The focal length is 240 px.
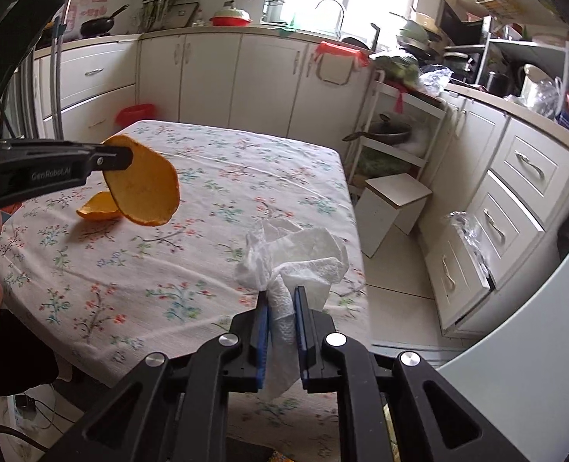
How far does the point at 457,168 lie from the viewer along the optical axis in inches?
29.55

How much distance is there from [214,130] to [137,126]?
0.192 meters

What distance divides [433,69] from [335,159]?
94.2 centimetres

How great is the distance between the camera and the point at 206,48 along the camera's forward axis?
1024mm

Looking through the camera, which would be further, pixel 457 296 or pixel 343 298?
pixel 457 296

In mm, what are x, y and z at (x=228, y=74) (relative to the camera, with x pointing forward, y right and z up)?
(1128, -320, 897)

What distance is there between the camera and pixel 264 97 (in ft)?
3.916

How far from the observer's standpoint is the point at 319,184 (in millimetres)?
364

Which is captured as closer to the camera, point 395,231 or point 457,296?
point 457,296

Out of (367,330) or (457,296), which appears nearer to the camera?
(367,330)

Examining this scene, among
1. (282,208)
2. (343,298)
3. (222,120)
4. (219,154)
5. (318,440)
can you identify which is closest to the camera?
(318,440)

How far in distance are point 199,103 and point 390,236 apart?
131.6cm

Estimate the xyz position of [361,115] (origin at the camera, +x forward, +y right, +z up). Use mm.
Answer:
(1143, 418, 632)

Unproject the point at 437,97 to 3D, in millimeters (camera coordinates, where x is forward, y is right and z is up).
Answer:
(811, 709, 629)

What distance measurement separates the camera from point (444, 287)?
65.8 centimetres

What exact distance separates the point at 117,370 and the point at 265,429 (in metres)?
0.111

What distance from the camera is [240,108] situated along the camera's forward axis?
125.9 cm

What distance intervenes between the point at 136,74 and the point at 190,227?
163.7cm

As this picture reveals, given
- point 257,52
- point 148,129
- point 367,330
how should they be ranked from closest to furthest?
point 367,330, point 148,129, point 257,52

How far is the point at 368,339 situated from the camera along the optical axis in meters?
0.175

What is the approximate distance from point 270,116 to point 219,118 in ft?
1.045

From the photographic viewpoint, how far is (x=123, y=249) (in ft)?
0.652

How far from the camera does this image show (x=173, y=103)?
1262 mm
